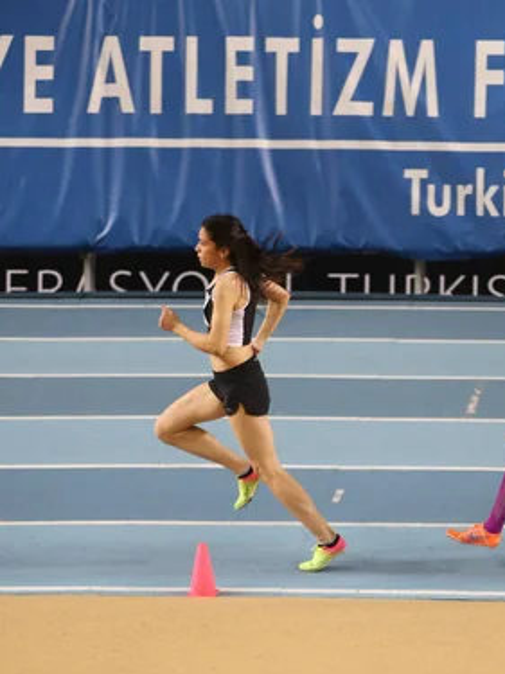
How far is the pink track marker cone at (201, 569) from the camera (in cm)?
1876.6
